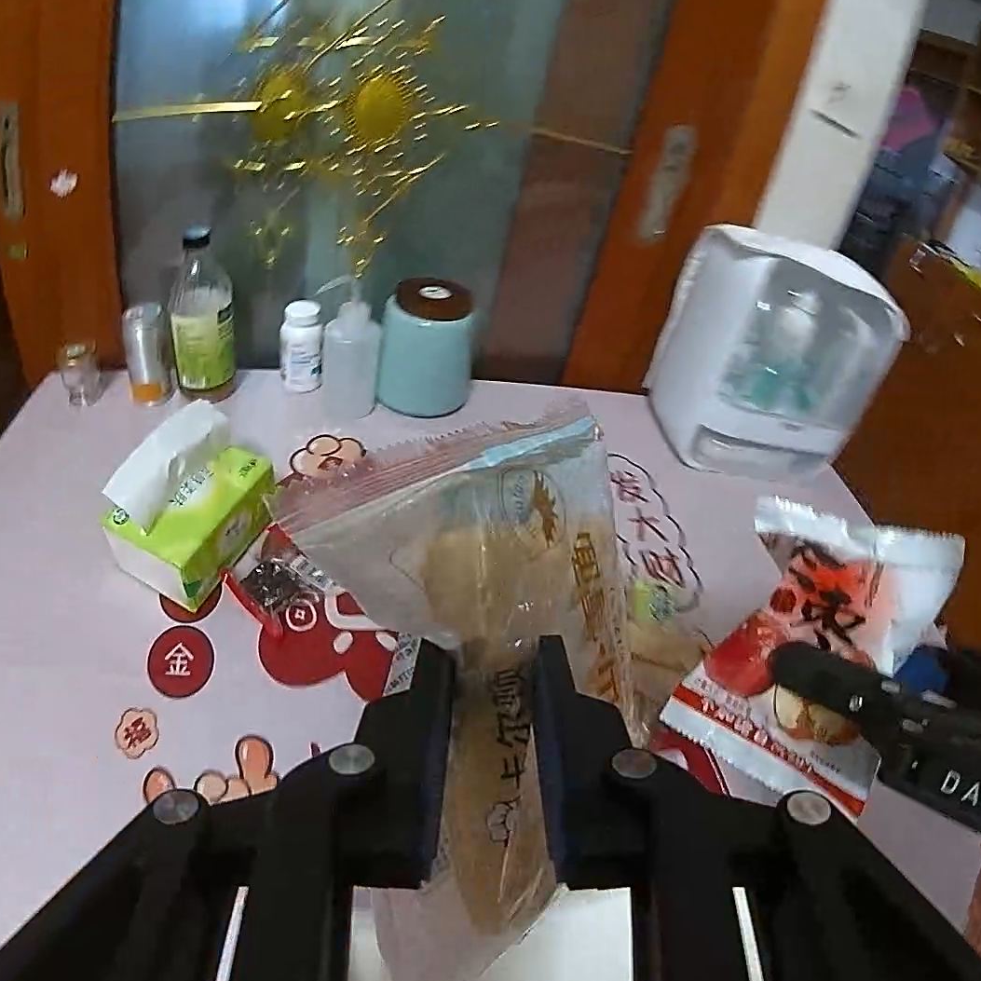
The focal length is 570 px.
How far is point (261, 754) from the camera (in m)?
0.355
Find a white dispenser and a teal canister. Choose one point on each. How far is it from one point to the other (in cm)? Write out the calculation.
White dispenser: at (777, 346), depth ≈ 59.0 cm
Teal canister: at (430, 316), depth ≈ 57.5 cm
Difference in the image plane ≈ 40.1 cm
Depth difference = 59.0 - 57.5 = 1.5 cm
Distance = √(difference in the image plane² + depth difference²) = √(40.1² + 1.5²) = 40.1 cm
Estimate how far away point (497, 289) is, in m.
0.713
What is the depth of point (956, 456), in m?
1.505
